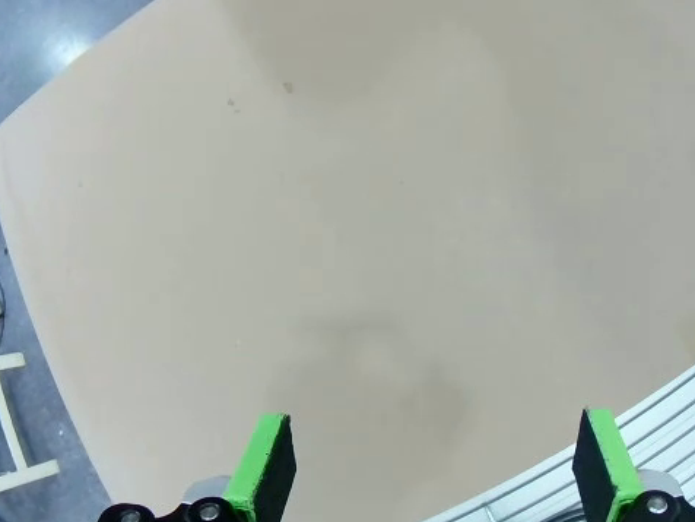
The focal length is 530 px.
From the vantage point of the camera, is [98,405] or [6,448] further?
[6,448]

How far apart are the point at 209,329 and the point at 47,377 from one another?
134.8 centimetres

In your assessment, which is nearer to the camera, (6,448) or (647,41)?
(647,41)

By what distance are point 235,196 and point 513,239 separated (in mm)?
251

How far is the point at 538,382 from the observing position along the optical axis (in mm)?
420

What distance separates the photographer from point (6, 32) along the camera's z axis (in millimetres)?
1569

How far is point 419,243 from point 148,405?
0.306 metres

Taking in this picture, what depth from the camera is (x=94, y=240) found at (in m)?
0.504

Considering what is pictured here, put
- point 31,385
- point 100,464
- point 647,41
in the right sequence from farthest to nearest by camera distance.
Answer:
point 31,385 > point 100,464 > point 647,41

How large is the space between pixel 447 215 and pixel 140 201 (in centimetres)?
29.6

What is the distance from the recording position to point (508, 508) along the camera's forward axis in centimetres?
55.0

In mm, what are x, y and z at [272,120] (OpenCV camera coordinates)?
(-70, -130, 474)

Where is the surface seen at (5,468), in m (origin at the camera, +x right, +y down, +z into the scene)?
(-1.223, 0.748, 1.505)

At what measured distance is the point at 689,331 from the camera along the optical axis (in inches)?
15.59

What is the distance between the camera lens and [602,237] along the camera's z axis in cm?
41.6

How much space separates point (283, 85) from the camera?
474mm

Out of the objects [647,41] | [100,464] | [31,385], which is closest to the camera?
[647,41]

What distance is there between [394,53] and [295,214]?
0.173 metres

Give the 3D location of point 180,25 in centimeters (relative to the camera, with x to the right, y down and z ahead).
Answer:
(-17.6, -24.7, 49.9)

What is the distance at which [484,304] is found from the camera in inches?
17.02

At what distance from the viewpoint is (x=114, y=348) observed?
495mm

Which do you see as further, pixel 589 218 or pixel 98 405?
pixel 98 405

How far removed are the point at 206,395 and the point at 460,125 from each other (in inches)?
13.31
